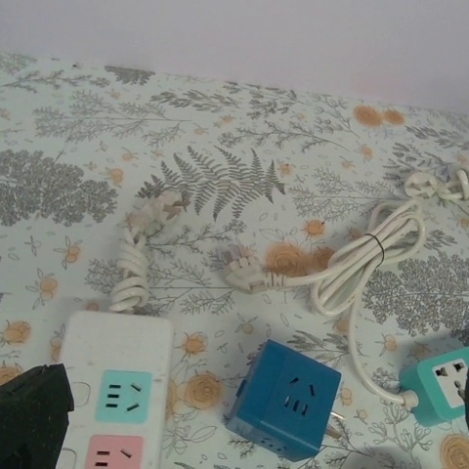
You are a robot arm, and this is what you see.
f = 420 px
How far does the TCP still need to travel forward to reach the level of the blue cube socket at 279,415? 12.9 cm
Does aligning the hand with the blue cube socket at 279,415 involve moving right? yes
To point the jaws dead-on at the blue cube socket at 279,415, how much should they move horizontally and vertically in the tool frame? right by 1.2 cm, down by 15.4 cm
